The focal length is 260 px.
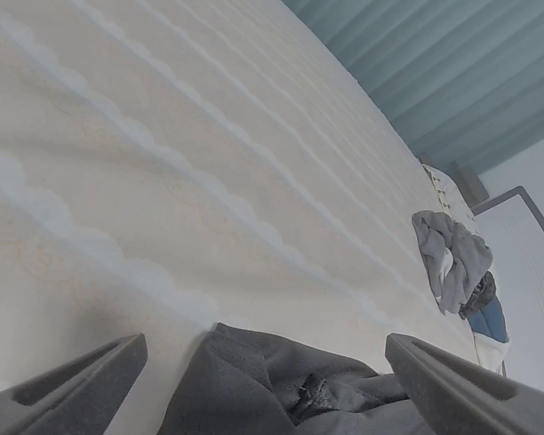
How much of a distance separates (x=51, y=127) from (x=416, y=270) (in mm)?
491

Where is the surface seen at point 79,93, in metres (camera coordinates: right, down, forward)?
(-0.118, -0.077, 0.128)

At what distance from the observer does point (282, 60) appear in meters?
0.420

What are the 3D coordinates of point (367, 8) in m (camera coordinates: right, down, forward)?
(0.478, -1.024, 1.032)

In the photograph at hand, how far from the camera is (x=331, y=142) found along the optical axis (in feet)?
1.244

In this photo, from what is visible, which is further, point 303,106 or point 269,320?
point 303,106

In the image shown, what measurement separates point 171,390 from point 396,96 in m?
1.603

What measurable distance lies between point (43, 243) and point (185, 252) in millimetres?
71

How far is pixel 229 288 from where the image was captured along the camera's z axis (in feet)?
0.475

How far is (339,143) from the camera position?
0.408 meters

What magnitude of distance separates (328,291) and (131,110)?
0.655ft

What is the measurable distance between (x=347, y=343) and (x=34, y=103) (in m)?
0.269

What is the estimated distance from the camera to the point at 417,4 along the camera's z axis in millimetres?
953

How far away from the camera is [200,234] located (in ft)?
0.487

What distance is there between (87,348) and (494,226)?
1693 millimetres

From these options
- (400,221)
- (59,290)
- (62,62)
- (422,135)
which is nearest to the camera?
(59,290)

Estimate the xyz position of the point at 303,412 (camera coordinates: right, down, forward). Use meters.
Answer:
(0.017, 0.105, 0.120)

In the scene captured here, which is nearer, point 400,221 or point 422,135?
point 400,221

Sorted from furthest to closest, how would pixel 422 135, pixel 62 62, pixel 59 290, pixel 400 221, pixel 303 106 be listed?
pixel 422 135
pixel 400 221
pixel 303 106
pixel 62 62
pixel 59 290

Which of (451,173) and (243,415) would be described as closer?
(243,415)

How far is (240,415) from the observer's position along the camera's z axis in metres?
0.099

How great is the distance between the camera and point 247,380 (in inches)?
4.32

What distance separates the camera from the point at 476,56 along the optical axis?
3.366ft
